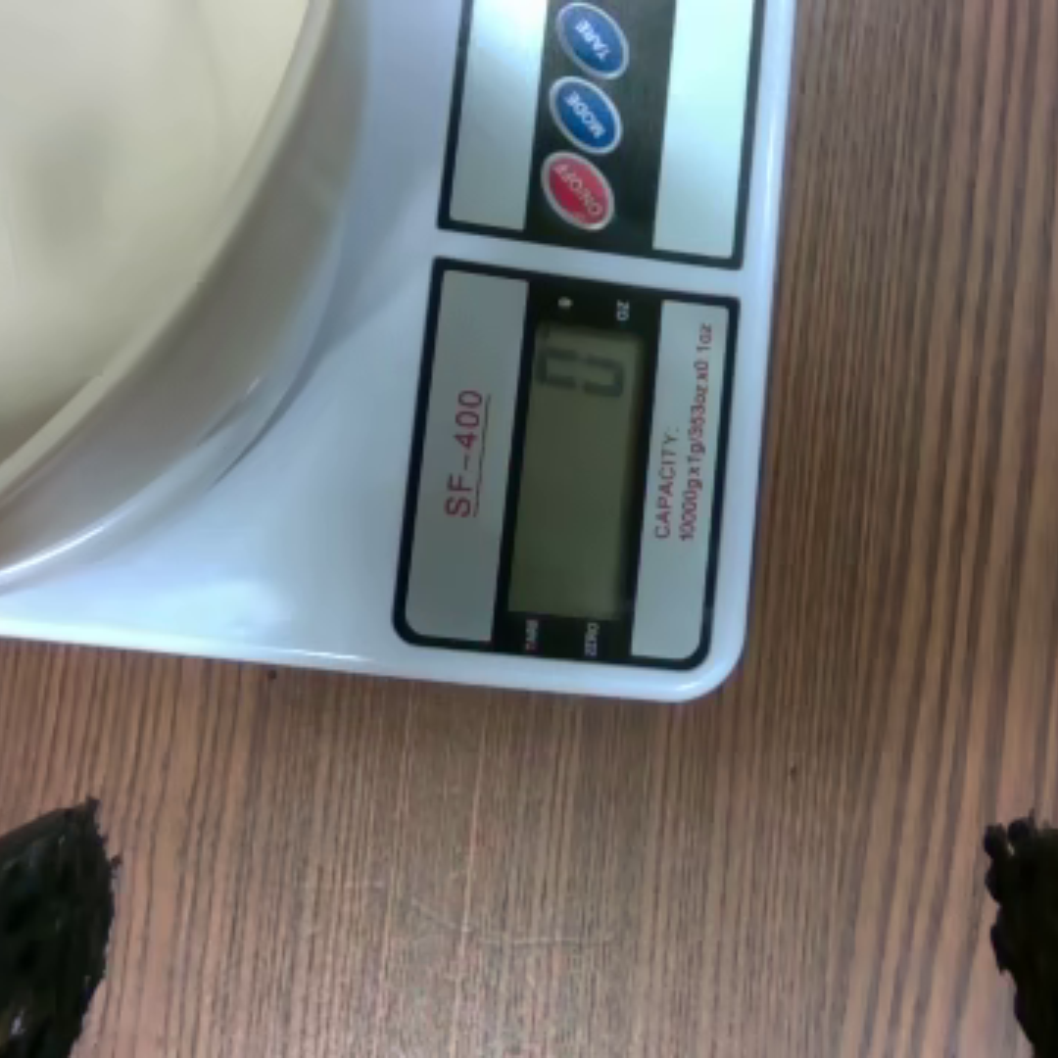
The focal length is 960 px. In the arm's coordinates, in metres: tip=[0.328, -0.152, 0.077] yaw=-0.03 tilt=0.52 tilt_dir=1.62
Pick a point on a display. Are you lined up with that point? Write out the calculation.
Display: pixel (583, 474)
Spot straight below the gripper: (592, 739)
Error right in the picture ≈ -0.001 m
Error up in the picture ≈ 0.048 m
Picture right, in the arm's axes = (cos(yaw), sin(yaw)) = (cos(-0.03), sin(-0.03)) = (1.000, -0.030)
Picture up, in the arm's axes = (-sin(yaw), cos(yaw)) = (0.030, 1.000)
Move = error right · picture right + error up · picture up = -0.001 · (1.000, -0.030) + 0.048 · (0.030, 1.000) = (0.000, 0.048) m
Target = tip + move = (0.328, -0.152) + (0.000, 0.048) = (0.328, -0.104) m
Distance to move = √(0.000² + 0.048²) = 0.048 m
Lined up (within 0.02 m)? 0.048 ≥ 0.02, so no
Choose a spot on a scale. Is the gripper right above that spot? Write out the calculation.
Scale: pixel (477, 518)
Spot straight below the gripper: (592, 739)
Error right in the picture ≈ -0.020 m
Error up in the picture ≈ 0.040 m
Picture right, in the arm's axes = (cos(yaw), sin(yaw)) = (cos(-0.03), sin(-0.03)) = (1.000, -0.030)
Picture up, in the arm's axes = (-sin(yaw), cos(yaw)) = (0.030, 1.000)
Move = error right · picture right + error up · picture up = -0.020 · (1.000, -0.030) + 0.040 · (0.030, 1.000) = (-0.019, 0.041) m
Target = tip + move = (0.328, -0.152) + (-0.019, 0.041) = (0.309, -0.111) m
Distance to move = √((-0.019)² + 0.041²) = 0.045 m
Lined up (within 0.02 m)? 0.045 ≥ 0.02, so no
